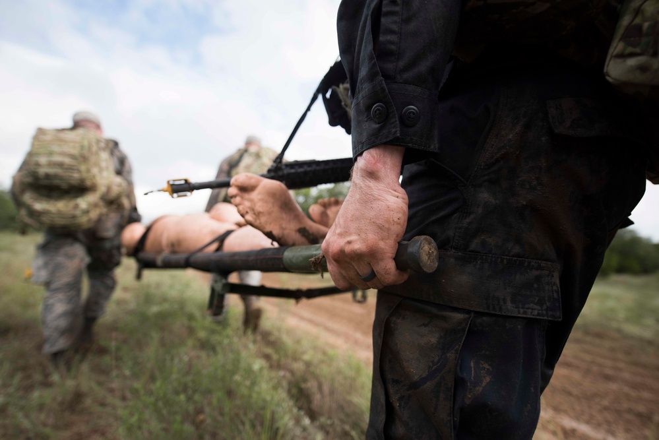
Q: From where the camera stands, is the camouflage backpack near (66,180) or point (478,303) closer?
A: That's point (478,303).
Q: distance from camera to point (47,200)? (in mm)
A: Somewhere near 1960 mm.
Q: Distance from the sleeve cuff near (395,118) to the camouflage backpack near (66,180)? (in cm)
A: Approximately 179.0 cm.
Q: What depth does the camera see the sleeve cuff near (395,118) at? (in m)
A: About 0.661 m.
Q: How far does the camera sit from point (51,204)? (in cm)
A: Maybe 195.2 cm.
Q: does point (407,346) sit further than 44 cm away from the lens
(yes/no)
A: Yes
